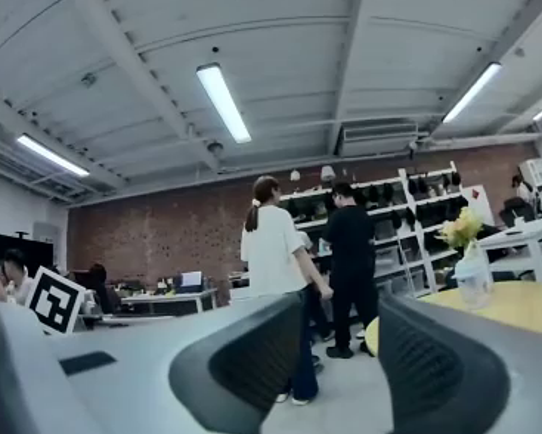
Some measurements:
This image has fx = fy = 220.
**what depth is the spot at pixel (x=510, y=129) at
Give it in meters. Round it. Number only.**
2.82

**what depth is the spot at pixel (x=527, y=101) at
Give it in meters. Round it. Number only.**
1.94

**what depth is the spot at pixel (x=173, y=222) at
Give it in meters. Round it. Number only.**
3.99

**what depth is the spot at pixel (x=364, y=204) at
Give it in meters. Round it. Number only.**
2.89

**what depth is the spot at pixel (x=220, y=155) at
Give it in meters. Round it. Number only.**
3.87

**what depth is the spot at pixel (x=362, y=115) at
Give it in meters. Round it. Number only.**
2.80

